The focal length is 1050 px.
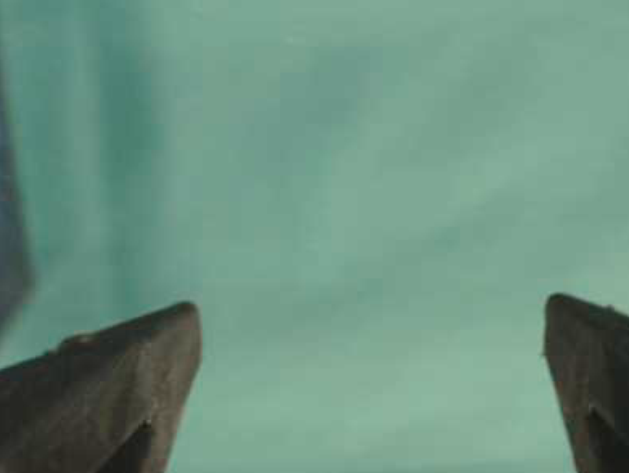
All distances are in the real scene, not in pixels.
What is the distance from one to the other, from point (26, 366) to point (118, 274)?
271 mm

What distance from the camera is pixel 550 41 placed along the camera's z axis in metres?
0.35

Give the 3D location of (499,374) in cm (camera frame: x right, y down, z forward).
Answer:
(7.1, 5.3, 39.8)

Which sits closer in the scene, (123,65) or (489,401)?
(123,65)

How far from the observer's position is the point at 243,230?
0.38 meters

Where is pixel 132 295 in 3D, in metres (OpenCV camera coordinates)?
(-0.068, 0.022, 0.395)

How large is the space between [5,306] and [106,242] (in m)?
0.04

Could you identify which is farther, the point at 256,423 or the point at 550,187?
the point at 256,423

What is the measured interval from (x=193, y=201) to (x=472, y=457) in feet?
0.49

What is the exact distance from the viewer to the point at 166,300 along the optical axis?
0.40 metres

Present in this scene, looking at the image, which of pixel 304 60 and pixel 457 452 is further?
pixel 457 452

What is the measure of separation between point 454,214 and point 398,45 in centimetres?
6.4

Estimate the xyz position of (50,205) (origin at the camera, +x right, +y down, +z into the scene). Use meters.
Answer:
(-0.094, -0.011, 0.383)

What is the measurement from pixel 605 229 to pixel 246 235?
0.13 metres

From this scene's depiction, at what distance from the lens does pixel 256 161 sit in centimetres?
37.2

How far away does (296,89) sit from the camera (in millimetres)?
361

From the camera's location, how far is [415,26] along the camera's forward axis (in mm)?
350

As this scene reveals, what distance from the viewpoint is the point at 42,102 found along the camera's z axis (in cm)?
36.8

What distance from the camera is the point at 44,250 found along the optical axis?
1.279 feet

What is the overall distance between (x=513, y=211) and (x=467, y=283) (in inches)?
1.29

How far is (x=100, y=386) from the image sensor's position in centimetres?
12.2
